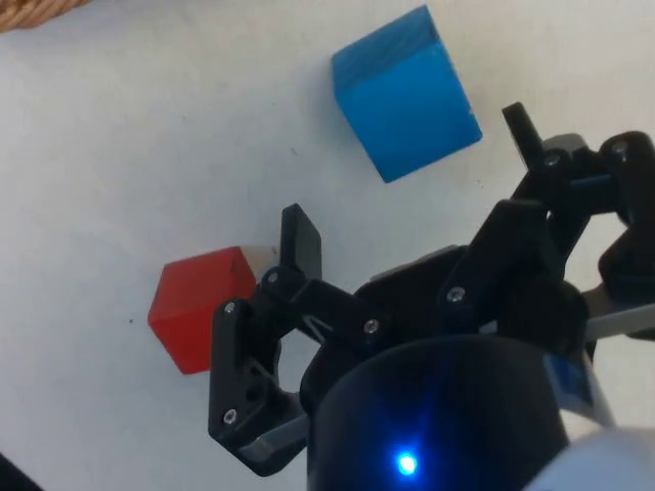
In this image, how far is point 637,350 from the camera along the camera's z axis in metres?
0.43

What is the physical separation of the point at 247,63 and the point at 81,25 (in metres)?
0.08

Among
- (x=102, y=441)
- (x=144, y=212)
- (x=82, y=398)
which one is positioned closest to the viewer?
(x=144, y=212)

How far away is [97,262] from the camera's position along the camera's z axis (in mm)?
379

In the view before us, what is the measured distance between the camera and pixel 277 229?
36.4 centimetres

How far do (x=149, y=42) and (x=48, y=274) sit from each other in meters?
0.17

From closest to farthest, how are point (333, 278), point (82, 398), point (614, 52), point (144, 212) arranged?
1. point (614, 52)
2. point (144, 212)
3. point (333, 278)
4. point (82, 398)

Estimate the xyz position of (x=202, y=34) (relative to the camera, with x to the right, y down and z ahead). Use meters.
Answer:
(-0.060, -0.104, 0.294)

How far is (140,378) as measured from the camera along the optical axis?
17.57 inches

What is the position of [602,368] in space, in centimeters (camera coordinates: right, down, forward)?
(19.1, 7.9, 44.0)

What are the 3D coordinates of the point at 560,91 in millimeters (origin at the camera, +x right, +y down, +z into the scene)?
(114, -82, 311)

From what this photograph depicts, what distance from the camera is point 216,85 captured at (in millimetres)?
309

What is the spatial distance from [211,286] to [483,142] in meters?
0.17

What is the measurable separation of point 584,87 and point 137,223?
0.25 metres

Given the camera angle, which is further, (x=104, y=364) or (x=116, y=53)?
(x=104, y=364)

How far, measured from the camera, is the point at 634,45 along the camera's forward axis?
0.30 meters

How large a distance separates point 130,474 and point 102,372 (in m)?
0.13

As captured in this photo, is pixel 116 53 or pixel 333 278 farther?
pixel 333 278

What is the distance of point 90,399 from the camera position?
461mm

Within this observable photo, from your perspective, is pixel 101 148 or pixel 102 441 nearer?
pixel 101 148

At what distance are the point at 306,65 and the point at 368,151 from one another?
0.06 meters

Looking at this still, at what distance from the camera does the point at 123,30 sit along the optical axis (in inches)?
11.51

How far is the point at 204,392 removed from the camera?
456mm
